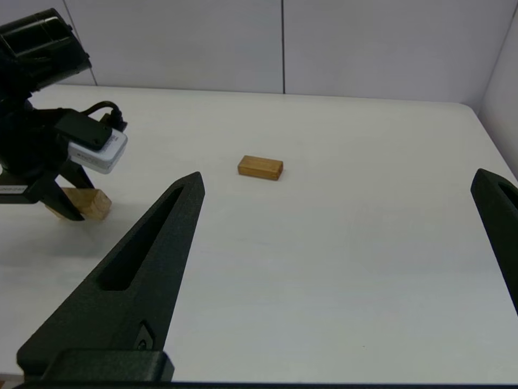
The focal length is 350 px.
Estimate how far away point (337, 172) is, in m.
0.499
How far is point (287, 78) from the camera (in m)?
0.659
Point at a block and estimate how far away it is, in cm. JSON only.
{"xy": [261, 168], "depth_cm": 48.0}
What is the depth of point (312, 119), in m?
0.619
